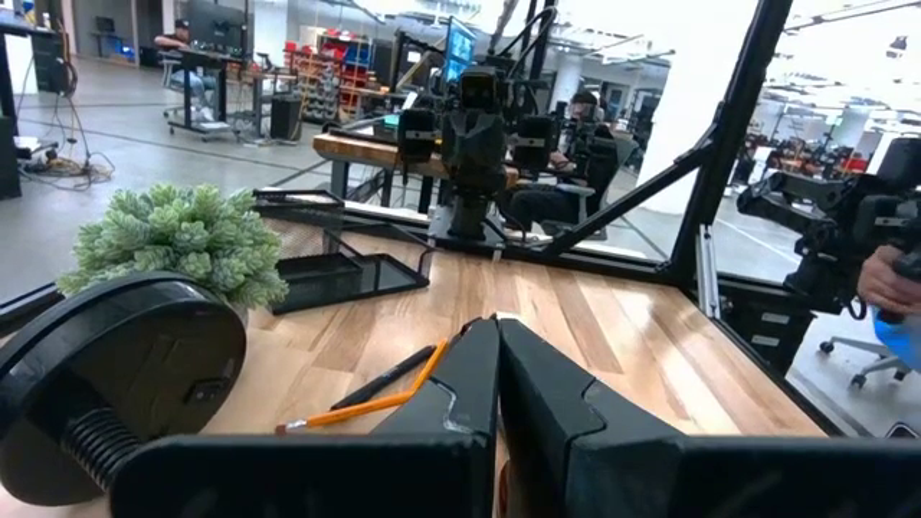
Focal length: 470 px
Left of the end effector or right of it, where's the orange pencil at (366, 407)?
left
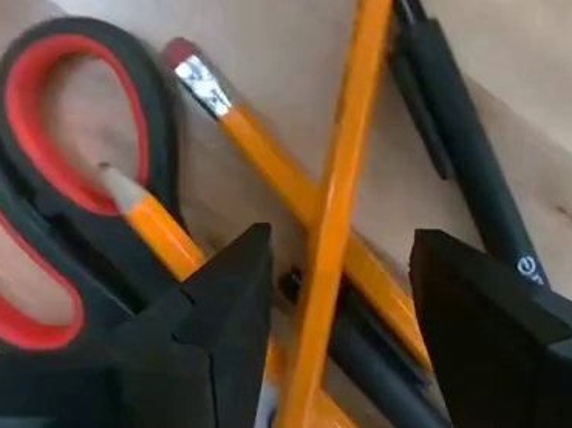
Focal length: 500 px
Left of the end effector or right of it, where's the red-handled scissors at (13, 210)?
left
